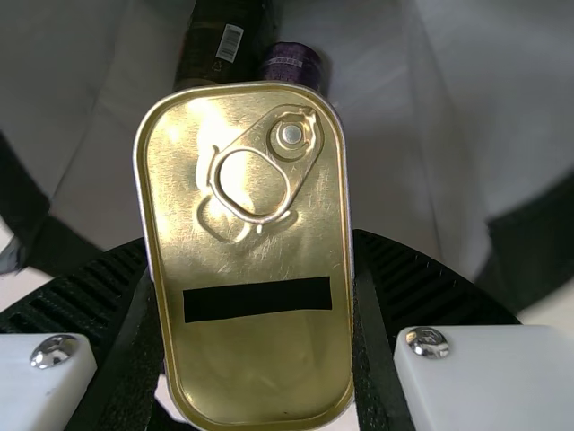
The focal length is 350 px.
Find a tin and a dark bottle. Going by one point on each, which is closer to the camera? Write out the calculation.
Tin: at (256, 349), depth ≈ 9.6 cm
Dark bottle: at (219, 44), depth ≈ 28.2 cm
Comparison: 9.6 < 28.2
Closer to the camera: tin
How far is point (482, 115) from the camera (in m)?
0.31
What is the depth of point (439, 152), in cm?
29.8
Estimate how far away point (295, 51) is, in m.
0.28
